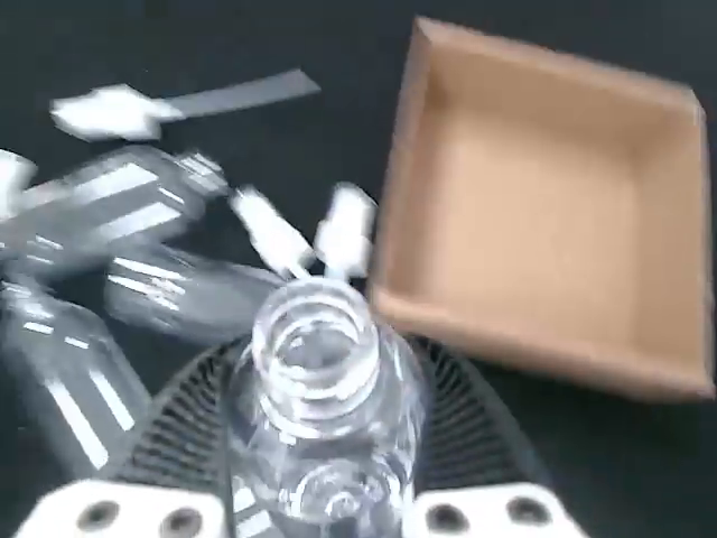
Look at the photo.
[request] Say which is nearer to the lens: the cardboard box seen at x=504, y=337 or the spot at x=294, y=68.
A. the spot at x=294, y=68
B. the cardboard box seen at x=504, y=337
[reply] B. the cardboard box seen at x=504, y=337
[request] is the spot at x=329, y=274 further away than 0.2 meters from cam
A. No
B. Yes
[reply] B. Yes
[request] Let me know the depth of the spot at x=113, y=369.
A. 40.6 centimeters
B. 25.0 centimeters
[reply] B. 25.0 centimeters
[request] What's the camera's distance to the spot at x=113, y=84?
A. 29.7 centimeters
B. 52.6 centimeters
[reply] A. 29.7 centimeters
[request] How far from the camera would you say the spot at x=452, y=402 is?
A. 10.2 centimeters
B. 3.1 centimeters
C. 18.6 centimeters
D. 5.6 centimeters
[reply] A. 10.2 centimeters
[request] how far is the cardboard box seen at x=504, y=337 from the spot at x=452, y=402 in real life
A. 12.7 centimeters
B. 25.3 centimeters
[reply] A. 12.7 centimeters
